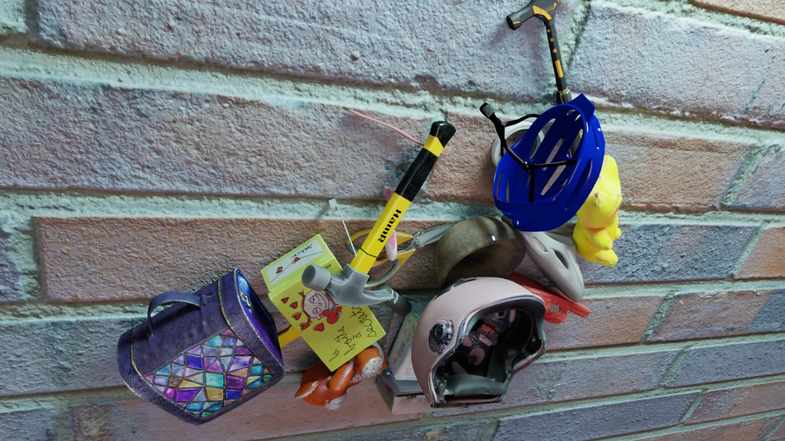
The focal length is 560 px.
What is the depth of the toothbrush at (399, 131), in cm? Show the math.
Edges: (347, 110), (449, 150)
True size parallel to the image plane ≈ 16.6 cm
Size in the image = sqrt((449 - 347)^2 + (150 - 110)^2) = 110 px
Distance = focal length * true size / size in the image = 560 * 16.6 / 110 = 84.5 cm
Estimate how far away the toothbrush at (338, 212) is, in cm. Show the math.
Edges: (331, 198), (354, 254)
True size parallel to the image plane ≈ 8.8 cm
Size in the image = sqrt((354 - 331)^2 + (254 - 198)^2) = 61 px
Distance = focal length * true size / size in the image = 560 * 8.8 / 61 = 80.8 cm
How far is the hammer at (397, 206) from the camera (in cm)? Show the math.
Edges: (454, 126), (311, 289)
True size parallel to the image plane ≈ 33.2 cm
Size in the image = sqrt((454 - 311)^2 + (289 - 126)^2) = 217 px
Distance = focal length * true size / size in the image = 560 * 33.2 / 217 = 85.7 cm
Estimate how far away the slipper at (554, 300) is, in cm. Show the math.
Edges: (507, 276), (585, 317)
True size parallel to the image plane ≈ 17.4 cm
Size in the image = sqrt((585 - 507)^2 + (317 - 276)^2) = 88 px
Distance = focal length * true size / size in the image = 560 * 17.4 / 88 = 110.7 cm
